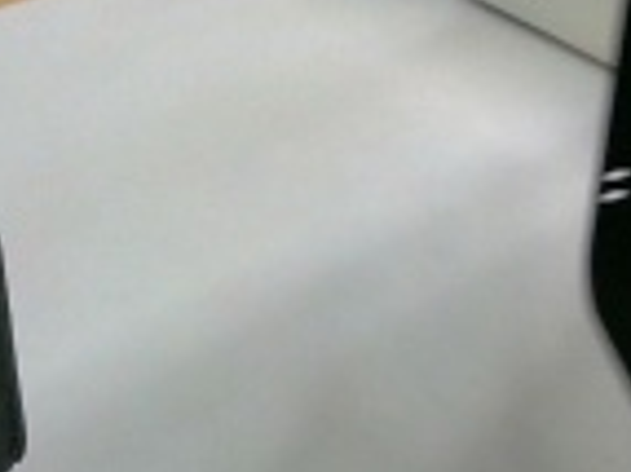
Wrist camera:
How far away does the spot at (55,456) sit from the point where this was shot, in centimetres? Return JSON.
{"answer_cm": 25}

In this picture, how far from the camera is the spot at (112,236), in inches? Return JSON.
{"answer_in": 12}

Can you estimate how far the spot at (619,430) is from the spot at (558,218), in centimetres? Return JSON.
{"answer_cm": 9}

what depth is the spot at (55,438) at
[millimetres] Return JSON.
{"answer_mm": 252}

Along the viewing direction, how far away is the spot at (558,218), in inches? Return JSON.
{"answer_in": 13}

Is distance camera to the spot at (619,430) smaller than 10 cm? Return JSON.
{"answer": false}

